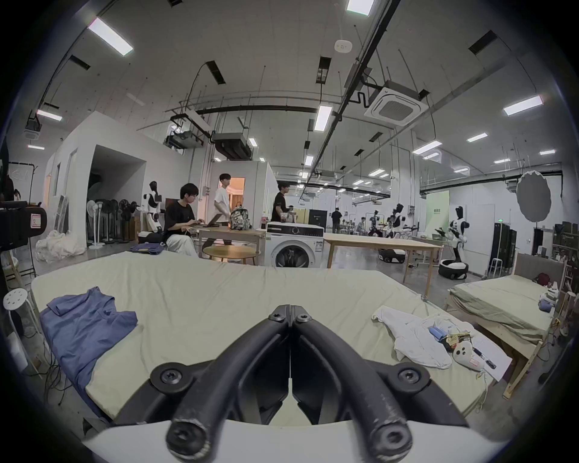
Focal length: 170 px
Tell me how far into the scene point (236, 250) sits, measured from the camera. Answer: 2.07 meters
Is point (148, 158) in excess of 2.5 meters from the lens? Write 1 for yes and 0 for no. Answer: 1
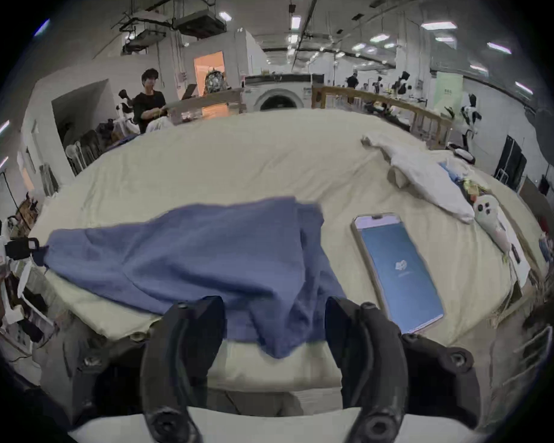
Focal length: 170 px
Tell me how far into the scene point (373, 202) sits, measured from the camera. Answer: 0.23 meters
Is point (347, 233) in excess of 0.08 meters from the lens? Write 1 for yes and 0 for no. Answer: 1
